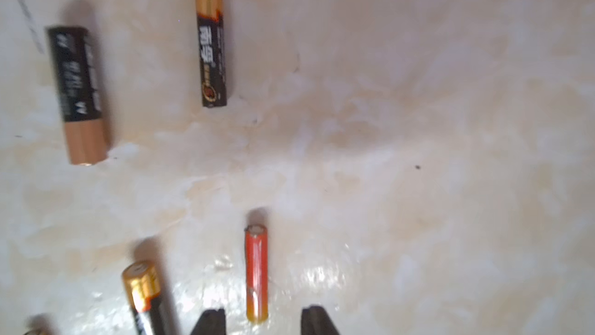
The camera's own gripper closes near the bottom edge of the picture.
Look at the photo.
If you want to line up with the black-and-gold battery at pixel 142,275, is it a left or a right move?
Left.
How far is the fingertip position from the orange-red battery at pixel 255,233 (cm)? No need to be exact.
Around 5 cm.
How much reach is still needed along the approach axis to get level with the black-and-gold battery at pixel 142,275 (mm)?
Around 37 mm.
